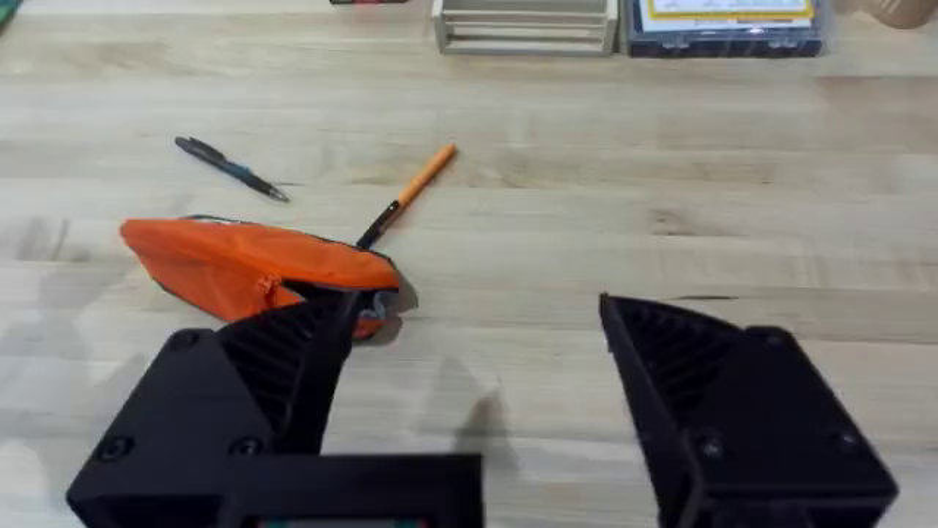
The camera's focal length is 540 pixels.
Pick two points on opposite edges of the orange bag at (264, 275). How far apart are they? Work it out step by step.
Actual span ≈ 20.6 cm
Edge pixels: (138, 255), (386, 295)
Apparent span = √((386 − 138)² + (295 − 255)²) = 251 px
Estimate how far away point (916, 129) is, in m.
0.510
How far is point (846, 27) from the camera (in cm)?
56.3
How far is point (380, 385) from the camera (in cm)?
44.8
